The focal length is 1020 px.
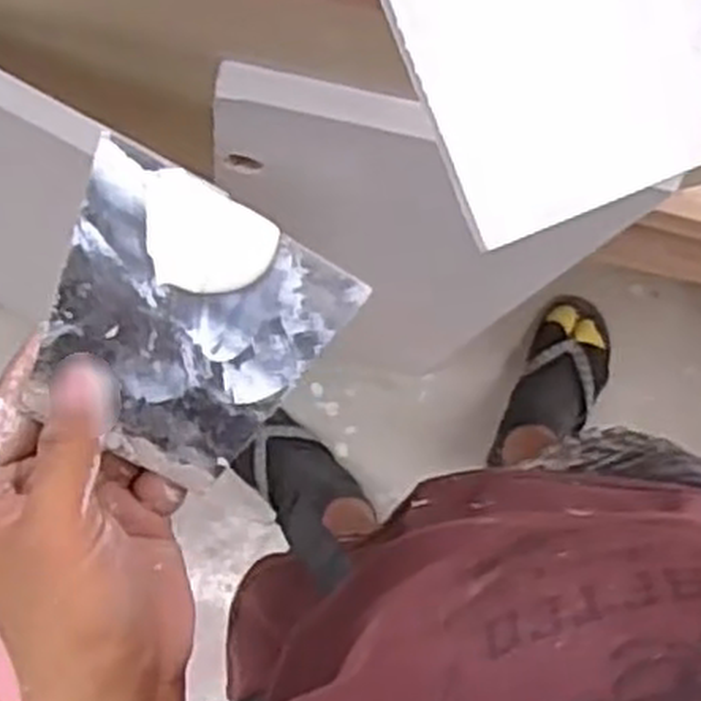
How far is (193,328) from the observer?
1.189ft

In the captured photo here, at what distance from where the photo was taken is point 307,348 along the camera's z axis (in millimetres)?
378

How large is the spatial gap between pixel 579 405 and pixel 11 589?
110.7cm

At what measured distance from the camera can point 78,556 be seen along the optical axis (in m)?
0.32

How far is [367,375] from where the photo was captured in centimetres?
141.9

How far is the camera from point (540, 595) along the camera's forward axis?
340 mm

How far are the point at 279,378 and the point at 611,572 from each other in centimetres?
13.1

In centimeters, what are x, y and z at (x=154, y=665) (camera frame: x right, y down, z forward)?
(-6.7, 10.8, 34.1)

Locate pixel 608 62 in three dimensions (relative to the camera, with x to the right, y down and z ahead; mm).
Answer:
(94, -106, 394)

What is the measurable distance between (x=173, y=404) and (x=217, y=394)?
17 mm

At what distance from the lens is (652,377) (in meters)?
1.40

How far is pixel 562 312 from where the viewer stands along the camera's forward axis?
1.36 meters

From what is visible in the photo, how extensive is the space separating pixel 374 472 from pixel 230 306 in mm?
1053

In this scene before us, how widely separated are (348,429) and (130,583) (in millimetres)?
1069

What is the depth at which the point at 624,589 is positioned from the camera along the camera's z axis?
328 mm

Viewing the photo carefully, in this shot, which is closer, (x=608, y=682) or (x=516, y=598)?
(x=608, y=682)

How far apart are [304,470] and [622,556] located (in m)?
0.97

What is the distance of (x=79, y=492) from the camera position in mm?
324

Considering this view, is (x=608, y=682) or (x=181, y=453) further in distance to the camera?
(x=181, y=453)

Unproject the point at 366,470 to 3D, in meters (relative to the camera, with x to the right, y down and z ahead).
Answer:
(0.019, 0.166, 1.401)
